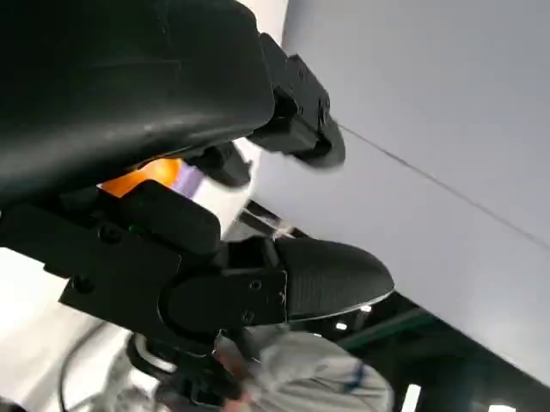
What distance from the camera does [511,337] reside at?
86.4cm

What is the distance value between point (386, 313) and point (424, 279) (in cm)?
253.7

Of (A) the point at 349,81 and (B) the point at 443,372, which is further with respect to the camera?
(B) the point at 443,372

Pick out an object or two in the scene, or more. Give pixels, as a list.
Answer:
- plated bread (142, 176)

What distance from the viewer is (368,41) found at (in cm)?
51.7

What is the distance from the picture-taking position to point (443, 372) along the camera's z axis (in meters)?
3.13

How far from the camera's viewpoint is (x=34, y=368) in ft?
1.10

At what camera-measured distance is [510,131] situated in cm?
51.6

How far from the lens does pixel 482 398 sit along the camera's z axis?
274.8 cm

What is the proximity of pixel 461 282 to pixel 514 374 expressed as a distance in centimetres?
268.8

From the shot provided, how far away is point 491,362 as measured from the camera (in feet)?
9.29

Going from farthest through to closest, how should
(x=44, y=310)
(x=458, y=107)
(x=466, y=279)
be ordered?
(x=466, y=279) → (x=458, y=107) → (x=44, y=310)

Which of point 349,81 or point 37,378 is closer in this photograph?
point 37,378

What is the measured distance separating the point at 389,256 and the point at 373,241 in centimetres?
5.9

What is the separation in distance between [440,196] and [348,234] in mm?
269

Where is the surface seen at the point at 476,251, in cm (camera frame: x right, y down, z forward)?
(41.9, 9.6, 71.6)

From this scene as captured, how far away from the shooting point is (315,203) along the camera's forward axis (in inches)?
33.12

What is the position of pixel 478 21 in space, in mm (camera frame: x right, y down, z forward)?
(260, -244, 438)
